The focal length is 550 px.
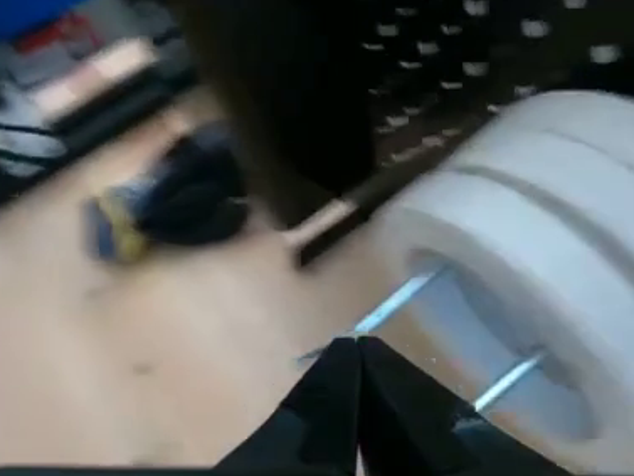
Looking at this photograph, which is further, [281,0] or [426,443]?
[281,0]

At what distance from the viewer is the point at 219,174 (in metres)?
0.455

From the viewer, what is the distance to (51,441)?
1.169ft

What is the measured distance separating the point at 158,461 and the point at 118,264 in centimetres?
17.8

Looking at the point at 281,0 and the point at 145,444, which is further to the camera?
the point at 145,444

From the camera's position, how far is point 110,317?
41.5 cm

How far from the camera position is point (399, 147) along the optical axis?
10.60 inches

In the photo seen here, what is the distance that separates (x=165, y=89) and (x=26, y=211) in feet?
0.617

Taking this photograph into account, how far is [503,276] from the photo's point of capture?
0.140 meters

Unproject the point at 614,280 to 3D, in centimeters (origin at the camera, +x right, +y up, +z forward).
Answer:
(6.9, -1.0, 12.8)

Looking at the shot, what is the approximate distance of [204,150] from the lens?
1.500ft

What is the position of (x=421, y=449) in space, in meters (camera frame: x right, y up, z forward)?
(0.012, -0.025, 0.062)

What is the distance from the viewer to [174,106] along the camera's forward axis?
578 mm

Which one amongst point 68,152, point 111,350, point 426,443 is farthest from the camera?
point 68,152

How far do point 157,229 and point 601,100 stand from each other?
0.350 metres

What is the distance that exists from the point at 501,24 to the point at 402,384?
0.497 ft

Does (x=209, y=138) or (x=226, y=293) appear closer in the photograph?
(x=226, y=293)

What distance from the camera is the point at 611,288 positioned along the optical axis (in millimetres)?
127

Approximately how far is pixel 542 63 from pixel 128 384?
1.062ft

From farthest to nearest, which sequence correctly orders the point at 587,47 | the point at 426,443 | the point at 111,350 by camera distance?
the point at 111,350
the point at 587,47
the point at 426,443

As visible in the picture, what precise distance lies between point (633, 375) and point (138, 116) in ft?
1.770

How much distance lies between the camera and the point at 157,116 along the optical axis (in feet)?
1.882

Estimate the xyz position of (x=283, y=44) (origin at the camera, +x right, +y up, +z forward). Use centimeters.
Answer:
(-1.2, 6.9, 19.7)
